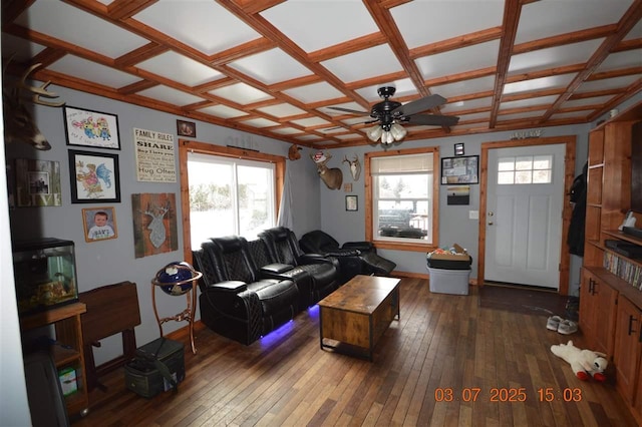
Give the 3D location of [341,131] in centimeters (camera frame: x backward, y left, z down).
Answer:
(-451, -31, -122)

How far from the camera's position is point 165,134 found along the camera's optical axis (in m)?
3.15

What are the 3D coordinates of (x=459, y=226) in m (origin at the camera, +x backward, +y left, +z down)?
(-4.77, -2.19, 0.20)

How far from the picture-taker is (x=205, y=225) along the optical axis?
149 inches

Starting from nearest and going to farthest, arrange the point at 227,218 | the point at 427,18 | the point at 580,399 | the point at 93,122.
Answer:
the point at 427,18
the point at 580,399
the point at 93,122
the point at 227,218

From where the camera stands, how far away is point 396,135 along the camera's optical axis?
9.52ft

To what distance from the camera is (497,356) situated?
2713 millimetres

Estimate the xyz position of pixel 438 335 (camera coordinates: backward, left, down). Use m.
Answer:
(-3.12, -1.22, 1.26)

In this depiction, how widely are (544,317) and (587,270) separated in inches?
33.2

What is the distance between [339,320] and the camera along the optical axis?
279cm

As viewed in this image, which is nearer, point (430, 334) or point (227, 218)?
point (430, 334)

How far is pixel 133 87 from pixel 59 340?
210 cm

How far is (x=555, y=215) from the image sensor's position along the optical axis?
13.8 ft

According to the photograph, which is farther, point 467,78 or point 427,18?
point 467,78

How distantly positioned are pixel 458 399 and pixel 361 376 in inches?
28.8

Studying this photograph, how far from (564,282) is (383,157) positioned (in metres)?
3.19

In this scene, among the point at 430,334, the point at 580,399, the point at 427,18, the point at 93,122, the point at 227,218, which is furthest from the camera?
the point at 227,218

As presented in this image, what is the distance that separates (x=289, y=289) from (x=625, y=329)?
2.78 metres

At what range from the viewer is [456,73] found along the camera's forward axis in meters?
2.44

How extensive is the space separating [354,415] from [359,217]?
3790 millimetres

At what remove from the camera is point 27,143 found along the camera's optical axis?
2.12 meters

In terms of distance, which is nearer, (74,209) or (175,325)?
(74,209)

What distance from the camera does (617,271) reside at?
2.65m
